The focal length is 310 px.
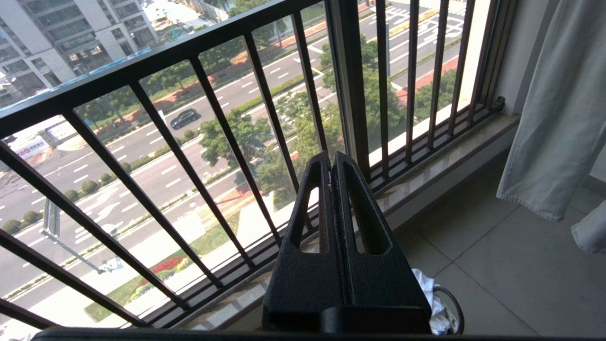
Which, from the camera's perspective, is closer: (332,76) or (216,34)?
(216,34)

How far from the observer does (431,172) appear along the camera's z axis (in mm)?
1341

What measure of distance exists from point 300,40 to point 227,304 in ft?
3.09

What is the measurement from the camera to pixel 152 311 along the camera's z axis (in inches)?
43.02

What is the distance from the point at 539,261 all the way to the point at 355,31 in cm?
118.8

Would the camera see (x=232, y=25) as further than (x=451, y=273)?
No

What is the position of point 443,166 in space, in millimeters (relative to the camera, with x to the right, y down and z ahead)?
(614, -40, 1346)

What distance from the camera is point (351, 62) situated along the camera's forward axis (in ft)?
3.00

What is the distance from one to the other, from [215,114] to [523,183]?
0.94 m

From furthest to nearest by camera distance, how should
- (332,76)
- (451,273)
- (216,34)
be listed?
(451,273)
(332,76)
(216,34)

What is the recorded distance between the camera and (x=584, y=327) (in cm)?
107.7

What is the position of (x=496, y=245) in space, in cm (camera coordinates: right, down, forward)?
(84.9, 30.5, 134.5)

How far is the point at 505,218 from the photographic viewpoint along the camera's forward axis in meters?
1.42

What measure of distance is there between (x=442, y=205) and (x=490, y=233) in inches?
9.63

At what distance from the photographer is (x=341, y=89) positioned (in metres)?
0.99

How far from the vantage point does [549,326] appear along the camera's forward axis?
1.10m

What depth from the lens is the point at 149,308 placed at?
108.1 cm

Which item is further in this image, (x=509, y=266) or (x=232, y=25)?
(x=509, y=266)

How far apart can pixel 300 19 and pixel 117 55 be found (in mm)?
427

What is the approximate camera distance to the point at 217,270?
3.767 ft

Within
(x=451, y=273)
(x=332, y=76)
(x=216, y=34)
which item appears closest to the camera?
(x=216, y=34)

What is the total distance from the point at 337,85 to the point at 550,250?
1138 millimetres

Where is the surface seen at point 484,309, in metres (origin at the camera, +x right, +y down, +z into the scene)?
(0.700, 0.517, 1.182)
